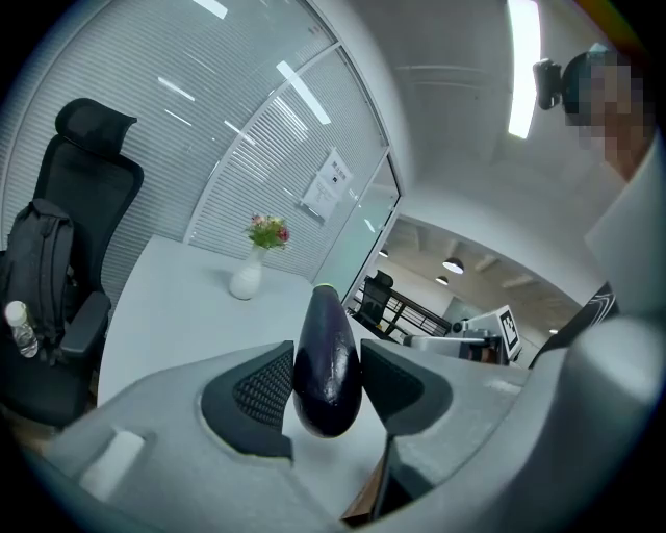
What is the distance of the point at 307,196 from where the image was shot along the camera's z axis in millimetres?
1062

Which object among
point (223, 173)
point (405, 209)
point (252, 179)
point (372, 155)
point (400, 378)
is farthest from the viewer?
point (405, 209)

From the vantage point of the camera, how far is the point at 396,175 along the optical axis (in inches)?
74.73

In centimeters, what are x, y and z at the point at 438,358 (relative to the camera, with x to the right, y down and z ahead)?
(5.2, 4.6, 6.2)

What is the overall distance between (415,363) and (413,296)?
6034 millimetres

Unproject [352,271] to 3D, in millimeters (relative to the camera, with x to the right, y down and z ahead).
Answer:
(284, 85, 2222)

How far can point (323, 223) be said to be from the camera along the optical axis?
1.31 meters

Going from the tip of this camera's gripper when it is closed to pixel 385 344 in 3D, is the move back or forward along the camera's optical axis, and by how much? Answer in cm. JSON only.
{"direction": "back", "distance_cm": 2.3}

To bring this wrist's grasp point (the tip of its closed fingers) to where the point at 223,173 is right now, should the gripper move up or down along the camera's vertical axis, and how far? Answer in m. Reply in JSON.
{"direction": "up", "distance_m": 0.515}

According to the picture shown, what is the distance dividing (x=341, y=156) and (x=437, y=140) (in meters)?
2.52

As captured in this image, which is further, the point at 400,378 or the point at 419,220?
the point at 419,220

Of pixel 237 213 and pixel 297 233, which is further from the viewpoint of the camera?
pixel 297 233

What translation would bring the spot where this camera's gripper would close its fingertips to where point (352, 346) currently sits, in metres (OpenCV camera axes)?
(0.006, 0.002, -0.010)

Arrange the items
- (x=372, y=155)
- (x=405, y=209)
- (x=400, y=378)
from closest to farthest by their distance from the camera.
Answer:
(x=400, y=378)
(x=372, y=155)
(x=405, y=209)

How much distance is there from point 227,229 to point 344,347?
93.1cm

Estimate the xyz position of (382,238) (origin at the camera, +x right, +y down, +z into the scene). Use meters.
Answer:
(0.785, -0.414, 2.380)

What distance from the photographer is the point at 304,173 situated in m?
0.97

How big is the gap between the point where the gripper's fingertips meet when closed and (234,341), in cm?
35.9

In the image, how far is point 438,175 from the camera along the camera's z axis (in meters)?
2.23

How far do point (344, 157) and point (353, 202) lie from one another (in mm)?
444

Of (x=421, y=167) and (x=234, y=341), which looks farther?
(x=421, y=167)

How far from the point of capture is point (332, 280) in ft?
6.27

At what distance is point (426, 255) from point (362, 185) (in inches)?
193.15

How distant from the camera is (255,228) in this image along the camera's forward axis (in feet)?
1.50

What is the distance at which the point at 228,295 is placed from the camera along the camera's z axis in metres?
0.49

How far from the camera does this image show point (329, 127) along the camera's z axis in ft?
3.01

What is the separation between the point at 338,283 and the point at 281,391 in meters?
2.00
